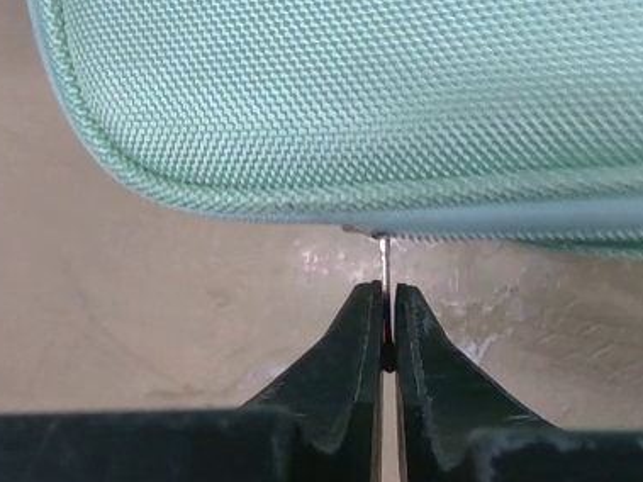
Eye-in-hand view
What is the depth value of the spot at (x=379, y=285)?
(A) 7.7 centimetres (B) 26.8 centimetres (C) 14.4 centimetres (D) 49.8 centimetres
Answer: (C)
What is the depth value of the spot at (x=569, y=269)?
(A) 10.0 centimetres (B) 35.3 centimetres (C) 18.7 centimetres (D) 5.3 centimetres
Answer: (C)
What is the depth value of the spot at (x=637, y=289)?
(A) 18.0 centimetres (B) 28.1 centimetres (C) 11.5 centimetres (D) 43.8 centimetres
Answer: (A)
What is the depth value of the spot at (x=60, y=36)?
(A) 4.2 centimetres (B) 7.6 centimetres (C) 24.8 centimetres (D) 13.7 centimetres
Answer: (D)
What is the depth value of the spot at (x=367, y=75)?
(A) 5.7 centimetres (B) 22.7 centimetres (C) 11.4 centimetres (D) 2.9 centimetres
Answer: (C)
